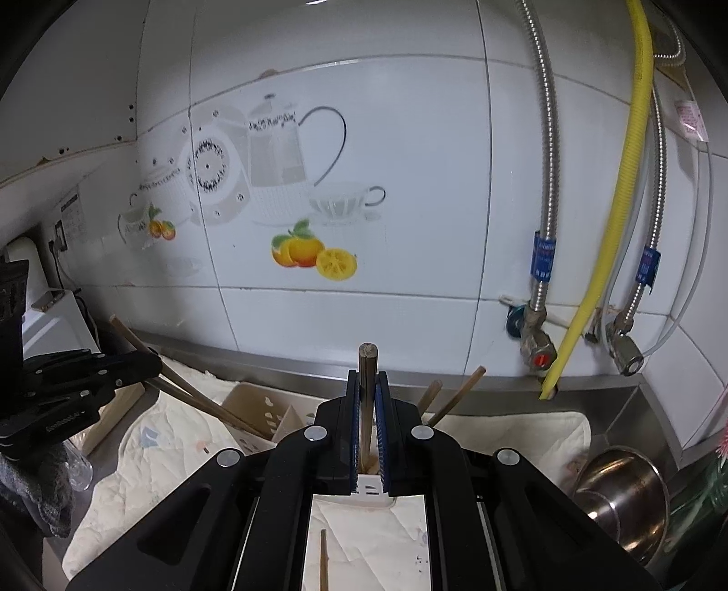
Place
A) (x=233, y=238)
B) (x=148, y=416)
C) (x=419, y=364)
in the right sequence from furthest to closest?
(x=148, y=416) → (x=419, y=364) → (x=233, y=238)

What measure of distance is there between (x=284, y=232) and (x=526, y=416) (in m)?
0.39

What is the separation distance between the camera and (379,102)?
0.671 ft

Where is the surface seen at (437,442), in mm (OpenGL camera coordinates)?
(22, -40, -75)

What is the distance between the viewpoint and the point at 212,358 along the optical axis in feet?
1.28

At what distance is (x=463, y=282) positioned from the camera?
279 millimetres

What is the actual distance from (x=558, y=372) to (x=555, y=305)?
3.63 inches

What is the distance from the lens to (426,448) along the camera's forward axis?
0.07 metres

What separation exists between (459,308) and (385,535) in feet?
0.94

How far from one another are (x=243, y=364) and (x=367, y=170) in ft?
1.01

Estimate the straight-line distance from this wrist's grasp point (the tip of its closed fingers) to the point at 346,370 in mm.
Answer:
241

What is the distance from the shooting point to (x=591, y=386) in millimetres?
282

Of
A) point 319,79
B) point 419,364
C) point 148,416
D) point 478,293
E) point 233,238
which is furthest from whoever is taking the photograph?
point 148,416

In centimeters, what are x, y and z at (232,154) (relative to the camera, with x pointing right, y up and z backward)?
(-14.6, 17.2, -25.3)

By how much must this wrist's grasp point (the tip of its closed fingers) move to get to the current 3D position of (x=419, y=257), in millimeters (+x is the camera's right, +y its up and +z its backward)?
(56, 89, -147)

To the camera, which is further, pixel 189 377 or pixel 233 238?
pixel 189 377

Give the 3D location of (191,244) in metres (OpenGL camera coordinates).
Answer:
(-0.235, 0.088, -0.325)

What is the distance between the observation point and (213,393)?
39.5 cm

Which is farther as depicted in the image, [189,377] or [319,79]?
[189,377]

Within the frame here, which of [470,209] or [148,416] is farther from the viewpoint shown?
[148,416]

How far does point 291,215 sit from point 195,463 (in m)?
0.39

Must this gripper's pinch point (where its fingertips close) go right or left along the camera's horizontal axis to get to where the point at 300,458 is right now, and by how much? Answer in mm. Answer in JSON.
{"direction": "left", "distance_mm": 18}

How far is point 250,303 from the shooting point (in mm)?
353

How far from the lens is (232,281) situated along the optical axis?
0.34 metres

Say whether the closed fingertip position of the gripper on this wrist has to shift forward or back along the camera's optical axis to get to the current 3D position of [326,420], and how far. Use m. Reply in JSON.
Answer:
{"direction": "back", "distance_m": 0.041}

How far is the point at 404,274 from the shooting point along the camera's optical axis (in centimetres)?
28.9

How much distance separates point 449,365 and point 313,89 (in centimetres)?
34.9
